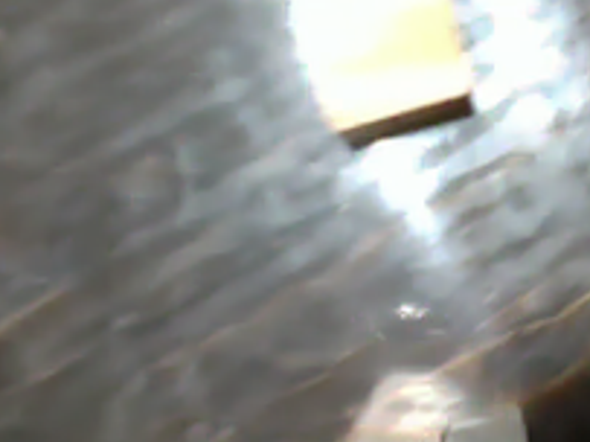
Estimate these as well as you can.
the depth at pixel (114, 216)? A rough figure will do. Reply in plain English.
Looks like 0.30 m.
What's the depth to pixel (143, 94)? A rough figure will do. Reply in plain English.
Around 0.30 m.
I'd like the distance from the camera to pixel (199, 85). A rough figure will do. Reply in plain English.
Maybe 0.30 m.
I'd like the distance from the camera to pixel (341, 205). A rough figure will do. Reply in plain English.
About 0.29 m.
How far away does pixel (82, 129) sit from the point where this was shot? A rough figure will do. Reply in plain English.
0.30 m, roughly.
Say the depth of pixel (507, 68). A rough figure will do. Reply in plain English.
The camera is 0.29 m from pixel (507, 68).
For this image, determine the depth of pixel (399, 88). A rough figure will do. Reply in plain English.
It's roughly 0.26 m from the lens.
